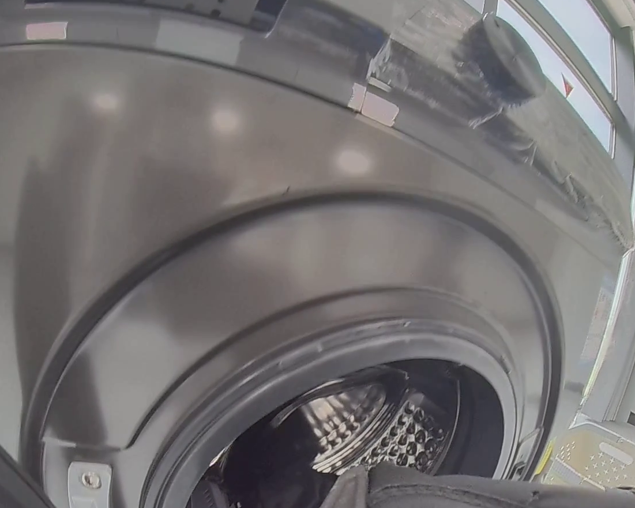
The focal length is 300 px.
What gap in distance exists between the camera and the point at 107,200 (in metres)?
0.107

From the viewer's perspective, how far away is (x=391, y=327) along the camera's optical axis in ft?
0.512

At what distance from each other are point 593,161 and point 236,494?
0.610 meters

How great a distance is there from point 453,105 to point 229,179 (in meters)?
0.118

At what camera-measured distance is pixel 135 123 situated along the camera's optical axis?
0.108m

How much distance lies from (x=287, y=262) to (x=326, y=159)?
0.049 m

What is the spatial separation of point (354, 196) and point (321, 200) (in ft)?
0.054

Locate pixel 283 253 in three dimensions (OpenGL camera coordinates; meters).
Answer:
(-0.015, 0.000, -0.136)

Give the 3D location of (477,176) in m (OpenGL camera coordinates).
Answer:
(0.090, 0.048, -0.158)

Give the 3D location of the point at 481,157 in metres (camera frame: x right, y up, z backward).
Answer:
(0.092, 0.060, -0.157)

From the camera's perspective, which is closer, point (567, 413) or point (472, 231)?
point (472, 231)

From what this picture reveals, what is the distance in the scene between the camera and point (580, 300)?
0.716 feet

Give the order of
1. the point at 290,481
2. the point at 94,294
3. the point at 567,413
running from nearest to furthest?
the point at 94,294
the point at 567,413
the point at 290,481

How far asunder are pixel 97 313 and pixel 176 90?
0.305 feet

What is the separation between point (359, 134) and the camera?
13.5 centimetres

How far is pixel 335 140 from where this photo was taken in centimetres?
13.2

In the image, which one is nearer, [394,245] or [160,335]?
[160,335]

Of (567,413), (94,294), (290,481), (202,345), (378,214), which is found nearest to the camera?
(94,294)

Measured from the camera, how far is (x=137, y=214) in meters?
0.112

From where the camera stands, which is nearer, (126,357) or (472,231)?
(126,357)

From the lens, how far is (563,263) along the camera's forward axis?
0.200 meters

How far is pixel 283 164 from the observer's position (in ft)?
0.418

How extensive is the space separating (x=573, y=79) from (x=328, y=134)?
2002mm
